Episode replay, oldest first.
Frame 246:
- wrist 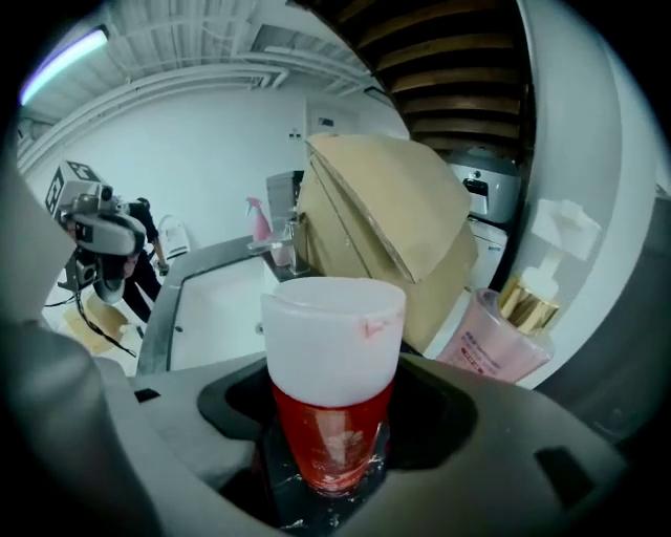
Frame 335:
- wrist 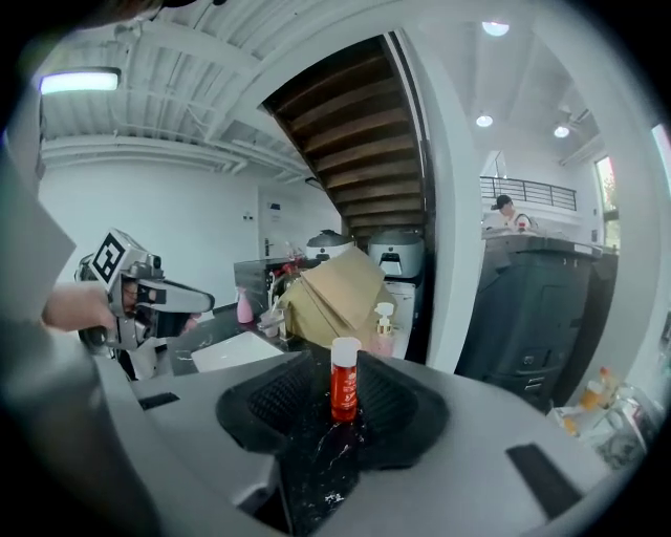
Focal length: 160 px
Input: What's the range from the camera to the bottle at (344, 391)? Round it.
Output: Somewhere near 28 cm.
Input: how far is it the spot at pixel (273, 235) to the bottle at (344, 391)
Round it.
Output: I'd say 312 cm.
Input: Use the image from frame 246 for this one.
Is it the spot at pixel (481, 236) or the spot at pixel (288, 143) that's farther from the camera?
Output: The spot at pixel (288, 143) sits farther back.
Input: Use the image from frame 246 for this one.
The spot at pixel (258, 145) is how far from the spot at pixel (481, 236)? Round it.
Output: Around 262 cm, point to point.
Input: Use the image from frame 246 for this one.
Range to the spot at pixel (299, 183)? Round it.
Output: Somewhere near 70 cm.
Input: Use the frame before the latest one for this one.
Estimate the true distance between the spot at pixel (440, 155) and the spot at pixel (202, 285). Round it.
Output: Somewhere around 269 cm.
